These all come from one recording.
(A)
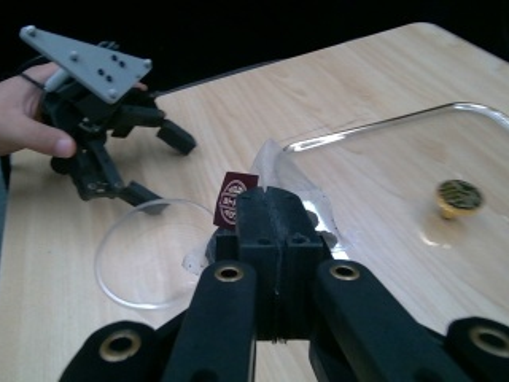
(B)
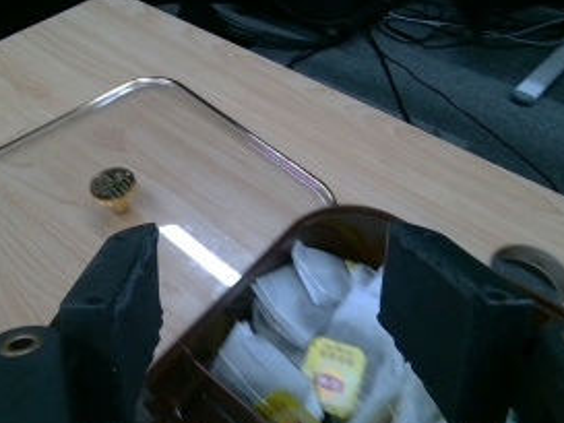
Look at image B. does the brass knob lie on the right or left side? Left
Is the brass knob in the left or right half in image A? Right
